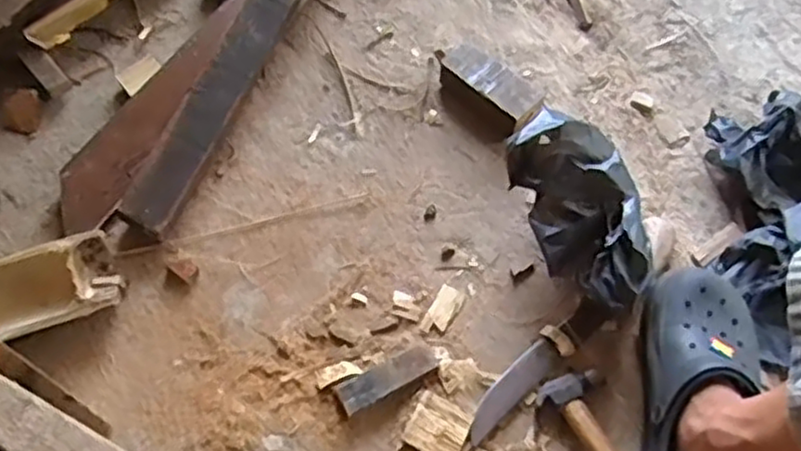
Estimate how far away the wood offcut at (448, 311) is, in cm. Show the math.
Endpoints: (460, 290), (437, 329)
Physical span ~ 5.2 cm
Span in pixels = sqrt((460 - 437)**2 + (329 - 290)**2) = 45 px
Focal length ~ 710 px
Distance = focal length * physical span / span in pixels = 710 * 5.2 / 45 = 82.0 cm
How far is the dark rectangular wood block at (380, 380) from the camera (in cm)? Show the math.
Endpoints: (340, 402), (434, 351)
Physical span ~ 11.6 cm
Span in pixels = sqrt((434 - 340)**2 + (402 - 351)**2) = 107 px
Distance = focal length * physical span / span in pixels = 710 * 11.6 / 107 = 77.0 cm
